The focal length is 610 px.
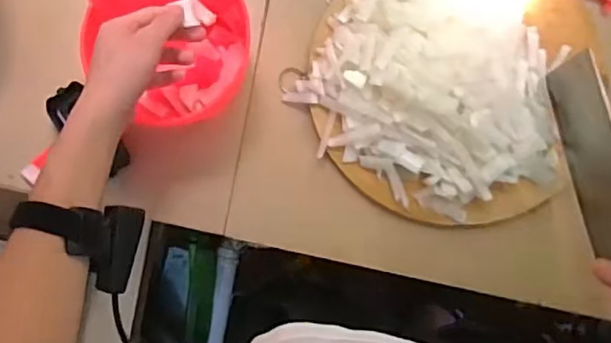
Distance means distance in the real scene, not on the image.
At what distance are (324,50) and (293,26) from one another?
5.5 cm

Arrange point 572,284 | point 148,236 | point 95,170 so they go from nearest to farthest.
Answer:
point 95,170
point 572,284
point 148,236

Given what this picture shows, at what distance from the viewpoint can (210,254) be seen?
4.311 ft

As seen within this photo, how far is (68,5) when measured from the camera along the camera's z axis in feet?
2.104

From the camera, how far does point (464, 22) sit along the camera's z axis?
0.599m

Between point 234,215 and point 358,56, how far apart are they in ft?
0.690

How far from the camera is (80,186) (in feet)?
1.450

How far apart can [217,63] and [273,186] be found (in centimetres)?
14.5

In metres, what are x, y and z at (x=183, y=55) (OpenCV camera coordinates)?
(-0.114, -0.108, 0.541)

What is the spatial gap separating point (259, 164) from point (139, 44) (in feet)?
0.694

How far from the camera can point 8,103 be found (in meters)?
0.637

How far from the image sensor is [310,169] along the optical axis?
652 millimetres

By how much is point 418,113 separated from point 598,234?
0.621ft

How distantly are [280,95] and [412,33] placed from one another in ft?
0.490

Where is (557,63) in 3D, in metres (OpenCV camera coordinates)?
(0.240, -0.109, 0.635)

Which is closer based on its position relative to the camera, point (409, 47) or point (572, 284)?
point (409, 47)

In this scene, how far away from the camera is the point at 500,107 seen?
62.3 cm

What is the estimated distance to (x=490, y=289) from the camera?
665 millimetres

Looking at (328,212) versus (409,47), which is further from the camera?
(328,212)

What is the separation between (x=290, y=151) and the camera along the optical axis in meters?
0.650

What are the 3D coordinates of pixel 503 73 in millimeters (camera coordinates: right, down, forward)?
(182, -96, 607)

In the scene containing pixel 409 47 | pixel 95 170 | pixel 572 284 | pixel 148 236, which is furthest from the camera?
pixel 148 236

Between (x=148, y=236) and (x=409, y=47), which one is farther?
(x=148, y=236)
